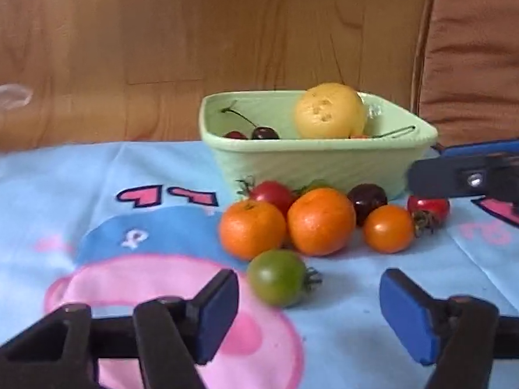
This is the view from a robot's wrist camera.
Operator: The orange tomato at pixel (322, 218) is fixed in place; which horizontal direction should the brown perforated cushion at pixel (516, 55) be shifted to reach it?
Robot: left
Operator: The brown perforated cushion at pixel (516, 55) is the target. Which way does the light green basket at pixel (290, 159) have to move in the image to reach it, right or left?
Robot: right
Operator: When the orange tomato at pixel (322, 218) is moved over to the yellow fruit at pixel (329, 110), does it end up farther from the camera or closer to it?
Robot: farther
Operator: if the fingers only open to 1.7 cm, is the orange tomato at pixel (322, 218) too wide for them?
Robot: yes
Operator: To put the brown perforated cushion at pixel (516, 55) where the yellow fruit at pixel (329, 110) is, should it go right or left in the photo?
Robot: left
